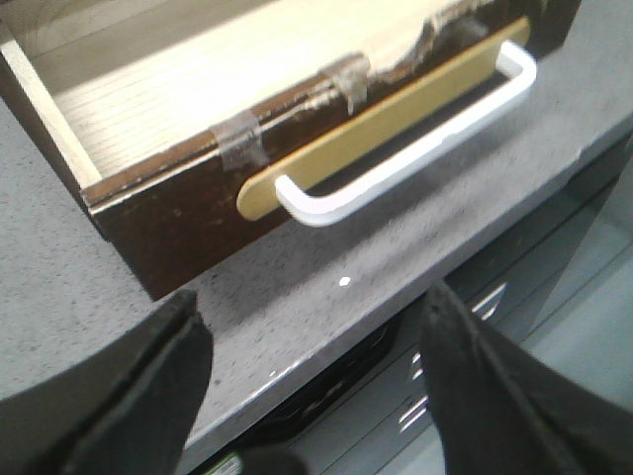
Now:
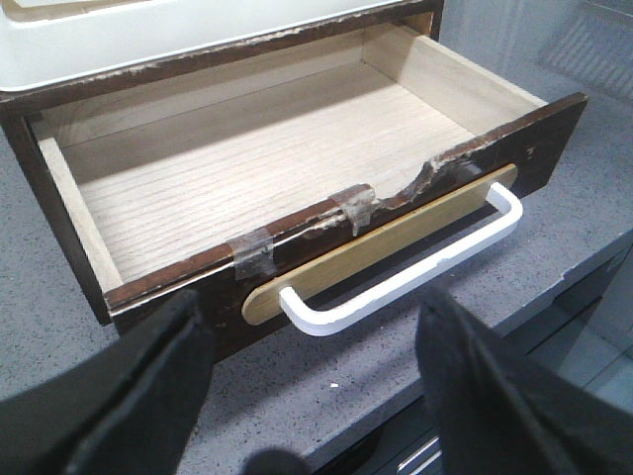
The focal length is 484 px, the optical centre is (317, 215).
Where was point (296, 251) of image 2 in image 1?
[287, 136]
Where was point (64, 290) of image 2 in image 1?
[65, 211]
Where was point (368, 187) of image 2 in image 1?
[362, 56]
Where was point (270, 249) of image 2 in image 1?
[257, 134]
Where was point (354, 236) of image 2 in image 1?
[350, 114]
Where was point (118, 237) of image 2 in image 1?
[103, 145]
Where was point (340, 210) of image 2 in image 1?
[332, 85]
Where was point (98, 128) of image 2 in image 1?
[67, 31]
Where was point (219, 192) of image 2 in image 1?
[204, 89]
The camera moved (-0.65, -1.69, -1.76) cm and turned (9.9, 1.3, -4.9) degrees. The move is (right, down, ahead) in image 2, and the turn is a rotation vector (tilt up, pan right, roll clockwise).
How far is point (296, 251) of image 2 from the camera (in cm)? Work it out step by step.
In image 1: (287, 136)
Lens distortion: small
With the camera's turn undone = (287, 136) rotated by (-9.9, -1.3, 4.9) degrees = (280, 217)
Disparity in y = 217 − 251 = -34 px
Pixels from centre = 217 − 215 = 2 px
Depth = (focal length × move down − pixels from centre × move ahead) / disparity = (484 × (-1.69) − 2 × (-1.76)) / (-34) = (-817.96 − (-3.52)) / (-34) = -814.44 / (-34) = 24.0 cm
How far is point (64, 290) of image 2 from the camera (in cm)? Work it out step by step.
In image 1: (65, 211)
Lens distortion: small
With the camera's turn undone = (65, 211) rotated by (-9.9, -1.3, 4.9) degrees = (46, 273)
Disparity in x = 46 − 64 = -18 px
Pixels from centre = 46 − 317 = -271 px
Depth = (focal length × move right − pixels from centre × move ahead) / disparity = (484 × (-0.65) − (-271) × (-1.76)) / (-18) = (-314.6 − 476.96) / (-18) = -791.56 / (-18) = 44.0 cm
